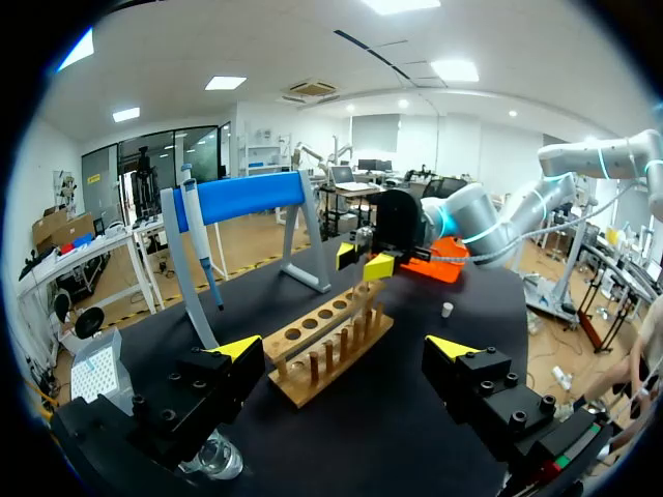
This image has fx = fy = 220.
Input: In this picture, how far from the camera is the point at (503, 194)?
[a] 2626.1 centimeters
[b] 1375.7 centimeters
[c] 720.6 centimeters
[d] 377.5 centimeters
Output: [d] 377.5 centimeters
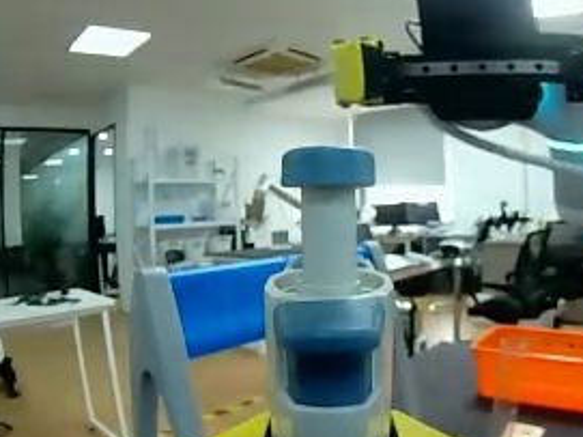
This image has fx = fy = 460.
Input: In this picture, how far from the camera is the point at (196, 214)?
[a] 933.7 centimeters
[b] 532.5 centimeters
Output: [b] 532.5 centimeters
